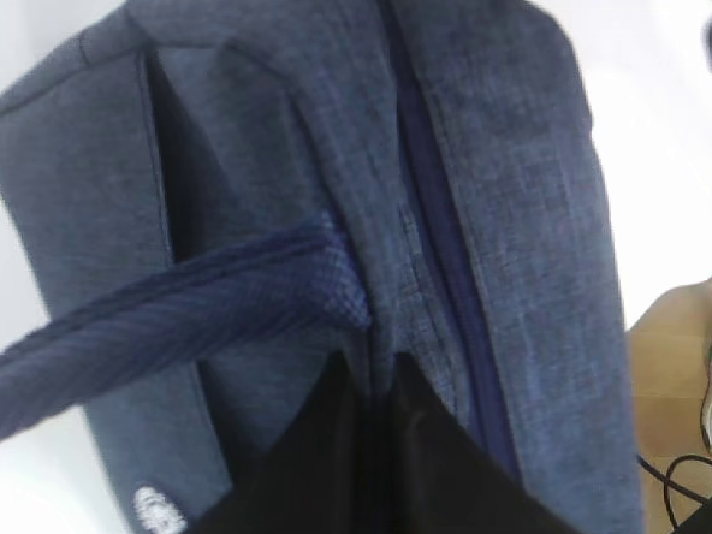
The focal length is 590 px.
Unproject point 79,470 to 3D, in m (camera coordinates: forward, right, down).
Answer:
(0.297, -0.134, 0.099)

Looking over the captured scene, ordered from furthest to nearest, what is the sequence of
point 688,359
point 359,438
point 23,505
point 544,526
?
point 688,359 → point 23,505 → point 359,438 → point 544,526

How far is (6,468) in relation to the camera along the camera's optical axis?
0.28m

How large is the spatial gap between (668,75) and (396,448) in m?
0.46

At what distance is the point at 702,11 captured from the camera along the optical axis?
458mm

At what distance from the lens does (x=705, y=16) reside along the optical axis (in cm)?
45.9

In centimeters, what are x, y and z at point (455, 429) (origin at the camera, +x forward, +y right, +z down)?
(9.2, 1.5, 2.5)

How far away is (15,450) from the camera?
28.6cm

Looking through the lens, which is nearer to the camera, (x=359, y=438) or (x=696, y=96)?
(x=359, y=438)

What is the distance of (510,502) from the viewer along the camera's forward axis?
72 millimetres

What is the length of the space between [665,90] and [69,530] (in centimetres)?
47.7

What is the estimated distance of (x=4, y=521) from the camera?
0.935 ft

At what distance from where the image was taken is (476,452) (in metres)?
0.08

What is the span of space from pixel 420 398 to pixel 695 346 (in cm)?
167.8

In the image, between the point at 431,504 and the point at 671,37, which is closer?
the point at 431,504

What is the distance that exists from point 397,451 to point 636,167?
0.41 m

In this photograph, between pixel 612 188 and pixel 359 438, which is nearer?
pixel 359 438

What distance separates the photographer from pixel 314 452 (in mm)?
83

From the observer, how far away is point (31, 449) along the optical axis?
289 millimetres

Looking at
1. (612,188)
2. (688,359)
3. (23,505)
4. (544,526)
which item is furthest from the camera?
(688,359)

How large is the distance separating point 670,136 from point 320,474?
45.8 centimetres

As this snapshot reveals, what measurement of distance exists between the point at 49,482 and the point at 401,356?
251mm

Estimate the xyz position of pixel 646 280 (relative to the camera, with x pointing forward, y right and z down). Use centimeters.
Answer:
(43.8, 21.4, 1.0)
